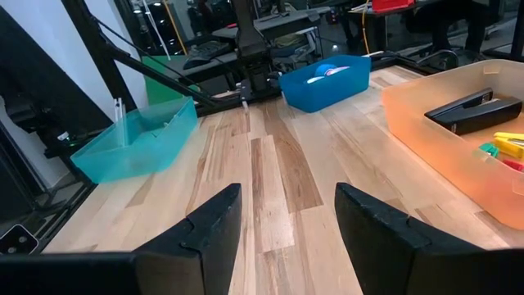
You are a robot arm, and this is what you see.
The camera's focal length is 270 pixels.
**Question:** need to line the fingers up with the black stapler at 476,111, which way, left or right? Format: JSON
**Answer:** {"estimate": "right"}

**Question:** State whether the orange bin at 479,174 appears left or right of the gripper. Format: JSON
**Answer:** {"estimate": "right"}

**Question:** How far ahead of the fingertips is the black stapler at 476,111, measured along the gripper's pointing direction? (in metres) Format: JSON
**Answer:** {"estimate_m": 0.263}

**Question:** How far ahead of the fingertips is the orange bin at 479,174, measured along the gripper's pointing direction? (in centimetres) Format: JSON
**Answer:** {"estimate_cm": 12.7}

